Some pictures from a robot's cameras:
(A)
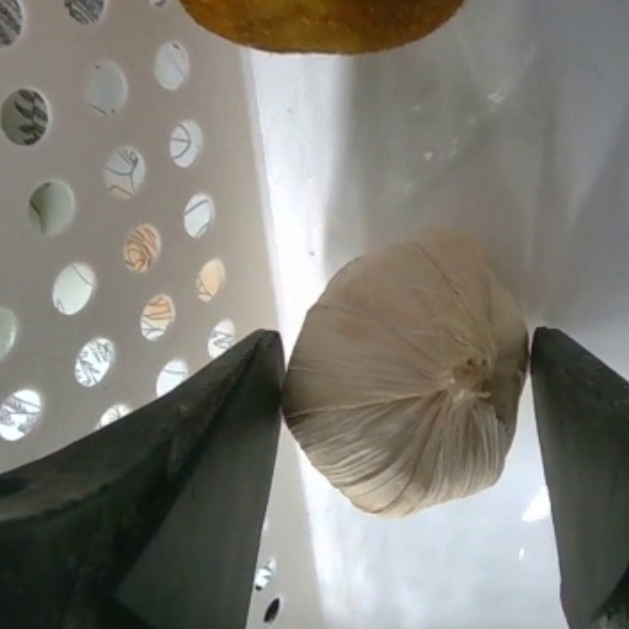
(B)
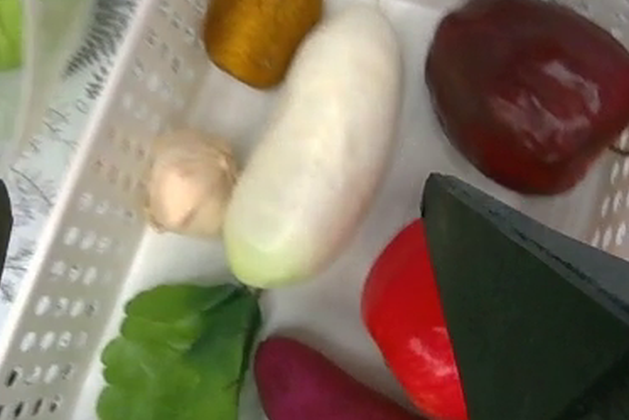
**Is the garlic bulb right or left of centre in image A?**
right

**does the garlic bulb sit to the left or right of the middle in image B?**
left

